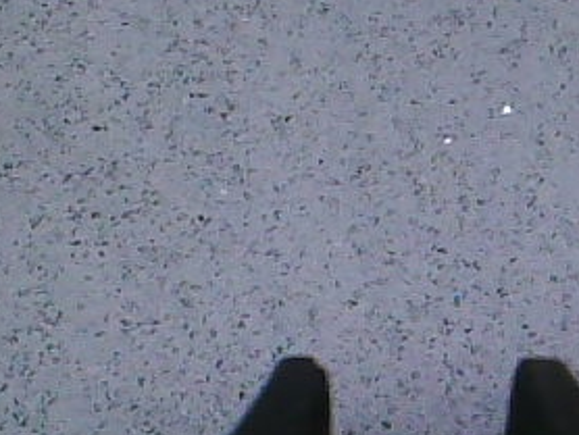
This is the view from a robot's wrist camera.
Query: What is the direct line distance between point (569, 136) and point (382, 367)? Use meters. Roughly is fine.
Result: 0.10 metres.
Query: How far is point (359, 411) from where the picture was taken? Use meters. Roughly is fine.
Result: 0.32 metres.
Query: How far apart, point to point, are point (323, 207) and point (359, 411)? Use meters. Roughly is fine.
Result: 0.07 metres.
